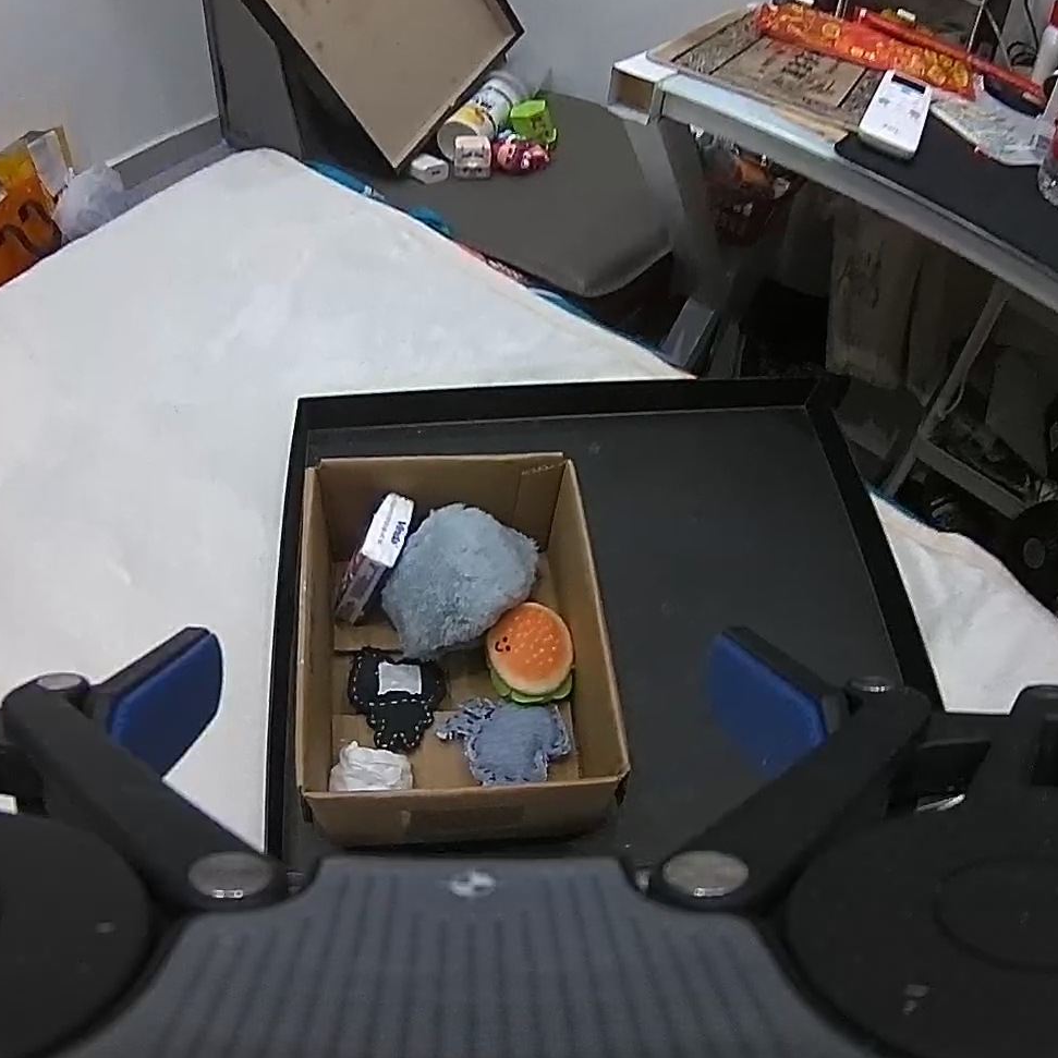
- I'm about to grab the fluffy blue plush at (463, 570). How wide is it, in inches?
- 2.4 in
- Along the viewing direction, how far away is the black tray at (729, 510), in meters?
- 0.551 m
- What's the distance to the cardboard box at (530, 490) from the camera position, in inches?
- 18.6 in
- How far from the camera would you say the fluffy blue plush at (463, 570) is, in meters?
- 0.425 m
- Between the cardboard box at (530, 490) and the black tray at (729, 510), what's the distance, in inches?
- 6.6 in
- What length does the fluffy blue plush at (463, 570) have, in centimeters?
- 8.8 cm
